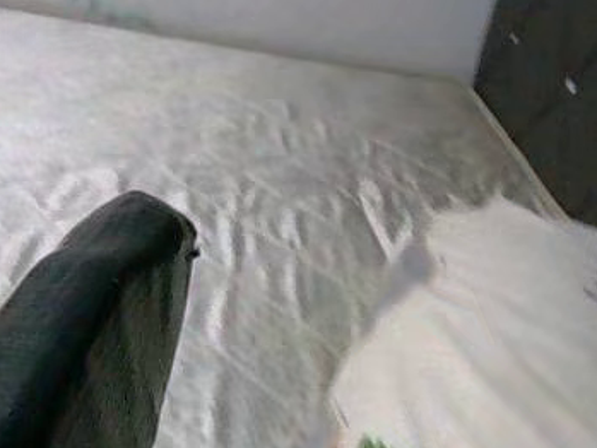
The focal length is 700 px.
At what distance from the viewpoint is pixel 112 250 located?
0.260 ft

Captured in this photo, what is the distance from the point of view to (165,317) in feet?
0.300

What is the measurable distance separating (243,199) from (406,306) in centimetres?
41.2

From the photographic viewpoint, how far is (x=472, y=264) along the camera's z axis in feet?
1.996

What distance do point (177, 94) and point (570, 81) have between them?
0.648 metres

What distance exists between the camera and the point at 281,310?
75.5 cm

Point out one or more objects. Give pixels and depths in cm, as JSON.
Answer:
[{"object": "pillow", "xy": [502, 412], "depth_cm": 44.4}]

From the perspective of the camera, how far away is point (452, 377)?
0.476 meters

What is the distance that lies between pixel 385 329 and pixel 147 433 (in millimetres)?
479

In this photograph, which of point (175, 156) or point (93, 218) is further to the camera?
point (175, 156)

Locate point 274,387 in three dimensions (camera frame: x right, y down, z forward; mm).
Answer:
(-22, 151, 658)

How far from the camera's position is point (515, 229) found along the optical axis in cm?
67.7

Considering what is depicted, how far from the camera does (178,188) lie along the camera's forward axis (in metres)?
0.929

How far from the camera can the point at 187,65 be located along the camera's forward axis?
1.305 m

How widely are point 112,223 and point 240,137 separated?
101.5 centimetres

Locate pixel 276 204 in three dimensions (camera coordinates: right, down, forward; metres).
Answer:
(-0.029, -0.026, 0.936)

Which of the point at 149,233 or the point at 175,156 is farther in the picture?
the point at 175,156

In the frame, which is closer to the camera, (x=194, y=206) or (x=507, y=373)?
(x=507, y=373)
